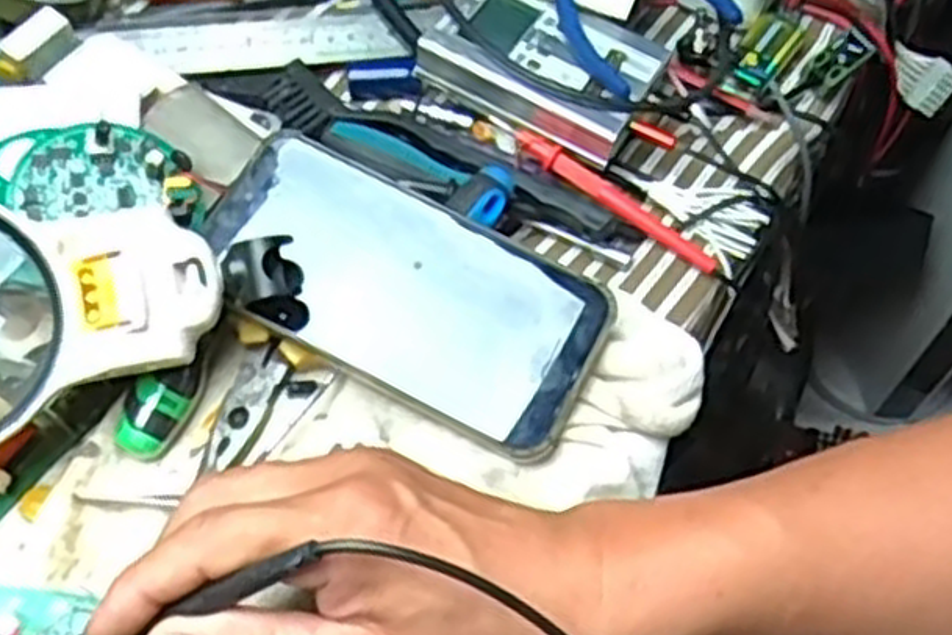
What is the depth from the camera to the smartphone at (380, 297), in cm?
43.6
